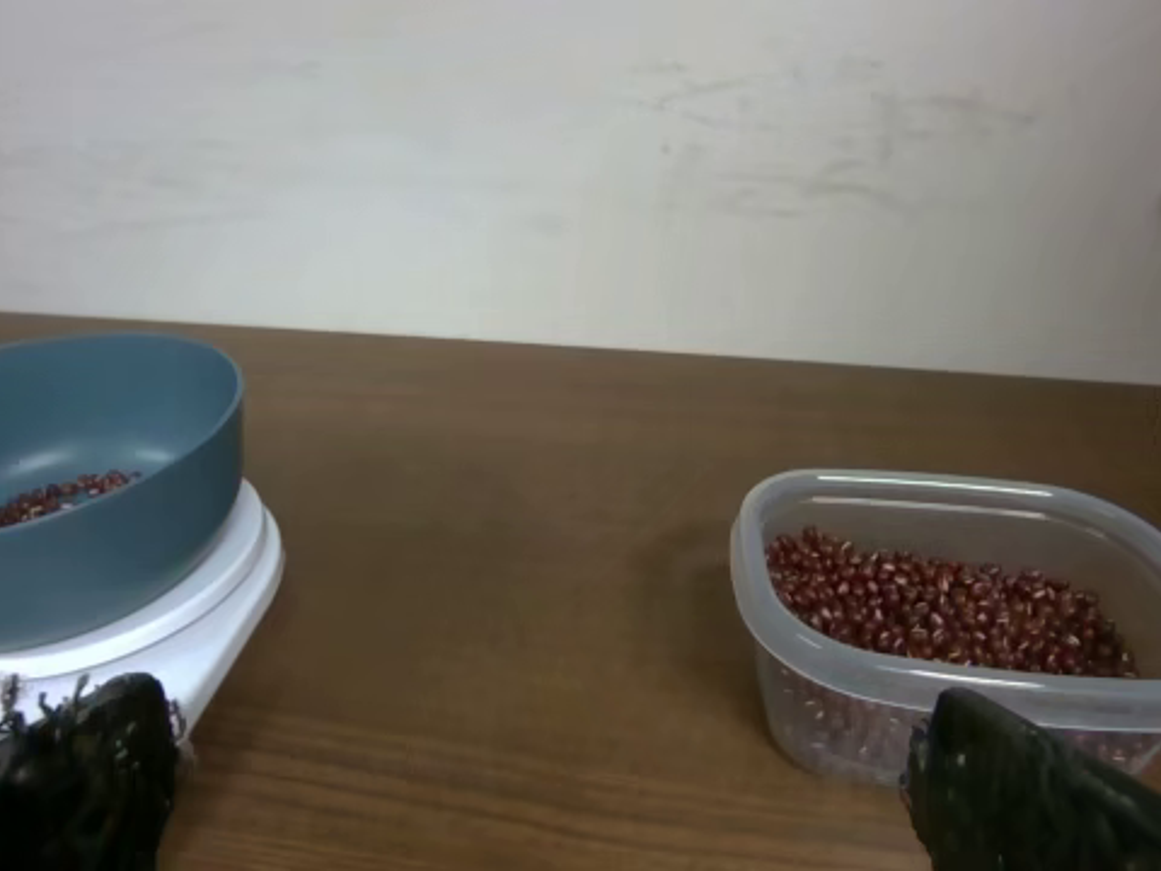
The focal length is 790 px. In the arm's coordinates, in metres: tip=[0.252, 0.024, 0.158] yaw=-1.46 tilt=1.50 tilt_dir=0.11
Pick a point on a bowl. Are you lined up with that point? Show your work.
Bowl: at (18, 487)
Going straight down, the gripper lands: below the picture
Gap right in the picture ≈ -0.251 m
Gap up in the picture ≈ 0.239 m
Picture right, in the arm's axes = (cos(yaw), sin(yaw)) = (cos(-1.46), sin(-1.46)) = (0.111, -0.994)
Picture up, in the arm's axes = (-sin(yaw), cos(yaw)) = (0.994, 0.111)
Move = gap right × picture right + gap up × picture up = -0.251 × (0.111, -0.994) + 0.239 × (0.994, 0.111) = (0.210, 0.276) m
Goal = tip + move = (0.252, 0.024) + (0.210, 0.276) = (0.462, 0.300) m
Distance to move = √(0.210² + 0.276²) = 0.347 m
Lined up (within 0.02 m)? 0.347 ≥ 0.02, so no
